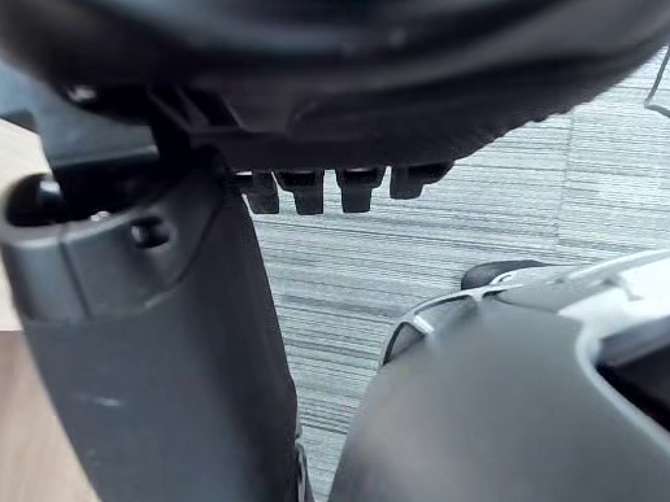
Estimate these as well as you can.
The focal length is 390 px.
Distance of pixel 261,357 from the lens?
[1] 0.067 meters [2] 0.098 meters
1
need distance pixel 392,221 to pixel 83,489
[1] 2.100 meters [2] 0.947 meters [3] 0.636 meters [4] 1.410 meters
3
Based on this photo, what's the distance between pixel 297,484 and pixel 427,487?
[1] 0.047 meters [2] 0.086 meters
1
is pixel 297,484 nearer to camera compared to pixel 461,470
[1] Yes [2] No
1
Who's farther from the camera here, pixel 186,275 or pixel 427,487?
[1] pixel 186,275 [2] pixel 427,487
2
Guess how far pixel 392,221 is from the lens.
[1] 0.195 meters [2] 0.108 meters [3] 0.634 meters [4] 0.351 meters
3
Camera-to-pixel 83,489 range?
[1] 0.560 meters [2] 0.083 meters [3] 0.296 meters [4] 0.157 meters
1
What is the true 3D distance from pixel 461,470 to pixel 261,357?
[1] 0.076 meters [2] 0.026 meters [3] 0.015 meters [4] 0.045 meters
1
